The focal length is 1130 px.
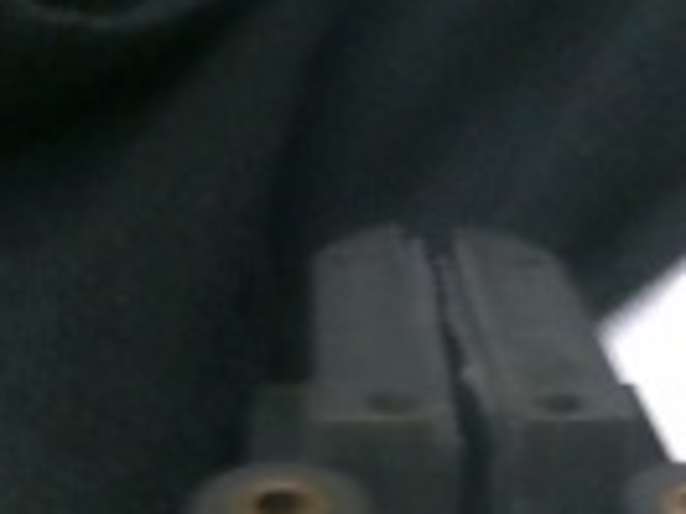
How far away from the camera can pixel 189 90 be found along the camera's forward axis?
0.378 feet

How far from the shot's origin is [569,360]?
0.083 meters

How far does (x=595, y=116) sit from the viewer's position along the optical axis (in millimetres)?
117

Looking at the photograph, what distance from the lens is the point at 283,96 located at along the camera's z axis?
11.7 cm

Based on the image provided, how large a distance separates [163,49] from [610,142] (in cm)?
4.7

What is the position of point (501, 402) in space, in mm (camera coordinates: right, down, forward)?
(11, 10, 78)

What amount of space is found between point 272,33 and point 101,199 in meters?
0.025

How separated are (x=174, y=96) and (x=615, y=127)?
0.150ft

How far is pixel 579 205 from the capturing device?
11.6 cm

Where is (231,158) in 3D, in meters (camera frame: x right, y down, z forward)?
(-0.011, -0.010, 0.115)

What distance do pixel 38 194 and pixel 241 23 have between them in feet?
0.090

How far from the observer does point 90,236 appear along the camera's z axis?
11.0 centimetres

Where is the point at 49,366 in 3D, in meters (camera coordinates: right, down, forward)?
(-0.027, 0.010, 0.102)

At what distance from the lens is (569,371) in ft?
0.266

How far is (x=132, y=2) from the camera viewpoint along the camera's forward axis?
0.114 metres

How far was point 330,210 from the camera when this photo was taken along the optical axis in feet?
0.393
